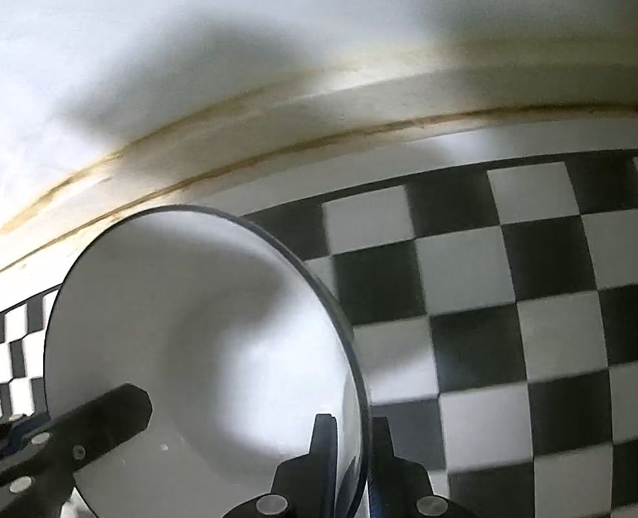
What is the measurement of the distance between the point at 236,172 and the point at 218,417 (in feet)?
0.472

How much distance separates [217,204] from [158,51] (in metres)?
0.103

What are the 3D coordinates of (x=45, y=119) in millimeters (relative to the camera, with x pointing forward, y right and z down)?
(170, -149, -83)

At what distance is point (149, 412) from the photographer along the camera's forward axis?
0.135 m

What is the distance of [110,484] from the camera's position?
112 millimetres

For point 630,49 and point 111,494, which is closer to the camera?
point 111,494

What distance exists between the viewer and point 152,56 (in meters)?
0.152

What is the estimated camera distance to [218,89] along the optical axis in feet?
0.612

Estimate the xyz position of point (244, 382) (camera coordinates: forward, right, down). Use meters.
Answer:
(0.139, -0.028, 0.045)

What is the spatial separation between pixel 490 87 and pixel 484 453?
0.182 meters

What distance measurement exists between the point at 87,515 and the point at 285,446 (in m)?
0.244

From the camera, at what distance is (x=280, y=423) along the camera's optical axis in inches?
5.37

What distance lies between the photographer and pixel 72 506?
24.0 cm

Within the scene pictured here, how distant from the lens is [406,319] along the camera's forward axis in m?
0.183

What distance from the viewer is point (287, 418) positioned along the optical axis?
136mm

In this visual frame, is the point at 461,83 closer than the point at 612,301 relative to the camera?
No

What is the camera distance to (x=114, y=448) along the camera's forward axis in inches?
4.72

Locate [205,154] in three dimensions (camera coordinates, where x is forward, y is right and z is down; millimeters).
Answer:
(222, -67, -63)

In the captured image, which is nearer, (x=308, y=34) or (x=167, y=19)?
(x=167, y=19)

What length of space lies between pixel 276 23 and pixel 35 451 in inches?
7.18

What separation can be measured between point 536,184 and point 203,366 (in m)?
0.173
